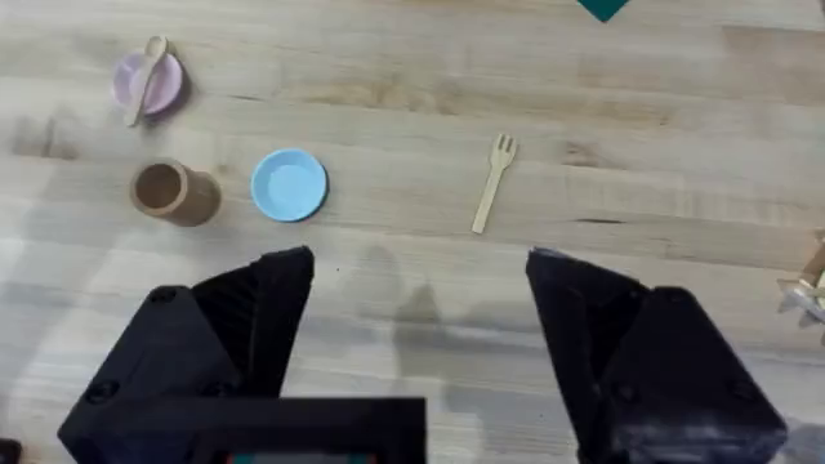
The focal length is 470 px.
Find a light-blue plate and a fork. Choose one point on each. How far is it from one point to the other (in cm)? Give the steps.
Light-blue plate: pixel (288, 182), depth ≈ 50.0 cm
Fork: pixel (505, 147), depth ≈ 50.3 cm
Offset in the image plane ≈ 23.5 cm
Depth offset = 50.3 - 50.0 = 0.3 cm
Distance = √(offset in the image plane² + depth offset²) = √(23.5² + 0.3²) = 23.5 cm
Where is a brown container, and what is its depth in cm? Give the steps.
Position in the image: (175, 192)
Opposite edges: (164, 220), (186, 166)
Span in the image = √((186 - 164)² + (220 - 166)²) = 58 px
Physical span ≈ 5.5 cm
Depth = focal length · physical span / span in the image = 470 · 5.5 / 58 = 44.6 cm
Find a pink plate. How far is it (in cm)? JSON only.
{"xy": [168, 77], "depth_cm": 52.2}
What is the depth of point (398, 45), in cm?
53.1
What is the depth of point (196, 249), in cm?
49.4
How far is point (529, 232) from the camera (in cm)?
48.9
